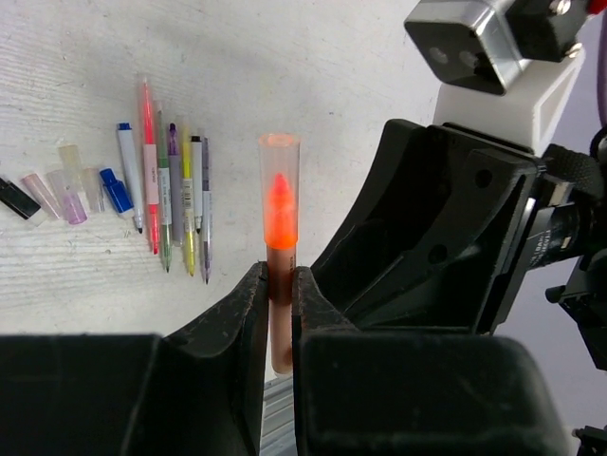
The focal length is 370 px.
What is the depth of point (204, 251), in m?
0.357
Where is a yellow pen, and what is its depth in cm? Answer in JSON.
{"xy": [186, 149], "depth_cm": 31.8}
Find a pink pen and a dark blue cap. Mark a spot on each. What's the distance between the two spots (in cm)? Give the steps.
Pink pen: pixel (150, 161), depth ≈ 29.5 cm
Dark blue cap: pixel (115, 187), depth ≈ 27.7 cm
Difference in the image plane ≈ 3.0 cm
Depth difference = 29.5 - 27.7 = 1.8 cm
Total distance = √(difference in the image plane² + depth difference²) = √(3.0² + 1.8²) = 3.5 cm
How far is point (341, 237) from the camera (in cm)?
18.8
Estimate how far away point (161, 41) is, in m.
0.288
